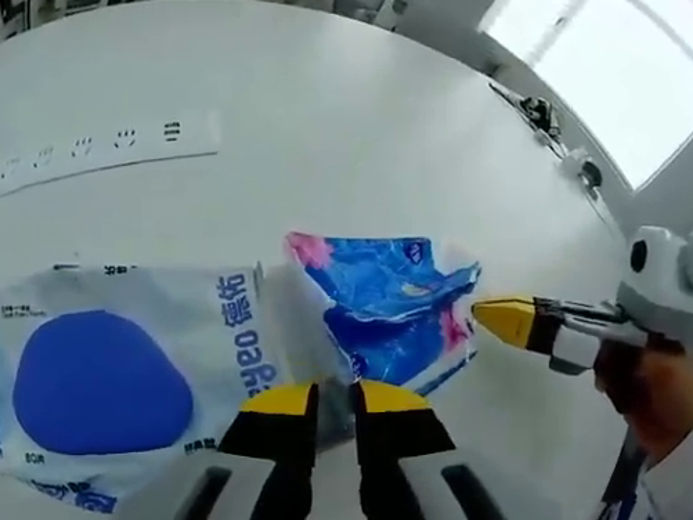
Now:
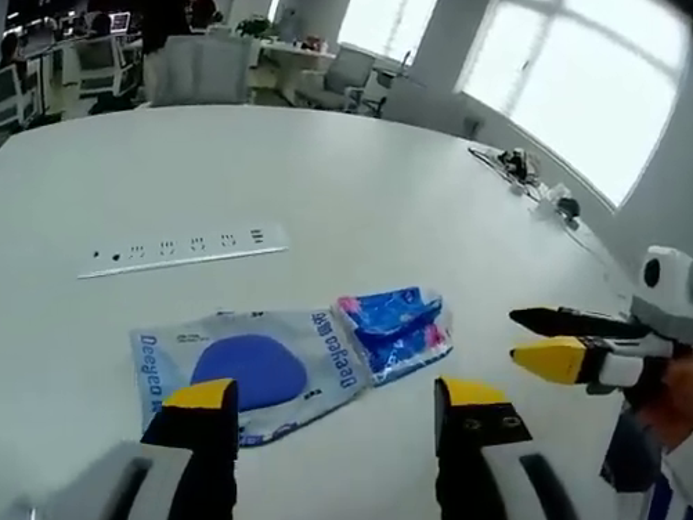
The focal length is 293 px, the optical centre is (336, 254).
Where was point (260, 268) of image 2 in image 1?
[159, 183]
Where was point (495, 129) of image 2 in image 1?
[517, 76]
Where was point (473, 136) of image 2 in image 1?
[493, 76]
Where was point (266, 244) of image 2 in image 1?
[182, 143]
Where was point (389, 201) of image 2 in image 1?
[394, 107]
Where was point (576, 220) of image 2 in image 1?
[595, 190]
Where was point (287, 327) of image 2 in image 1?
[166, 300]
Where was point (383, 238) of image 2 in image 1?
[381, 152]
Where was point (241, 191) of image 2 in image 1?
[175, 74]
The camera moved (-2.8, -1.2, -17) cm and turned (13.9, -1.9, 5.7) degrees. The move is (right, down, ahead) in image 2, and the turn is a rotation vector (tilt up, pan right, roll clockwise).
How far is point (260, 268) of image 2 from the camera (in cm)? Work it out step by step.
Match in image 1: (159, 183)
Lens distortion: too large to triangulate
Depth: about 35.5 cm
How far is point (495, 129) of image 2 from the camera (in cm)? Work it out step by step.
Match in image 1: (517, 76)
Lens distortion: too large to triangulate
Depth: about 195.0 cm
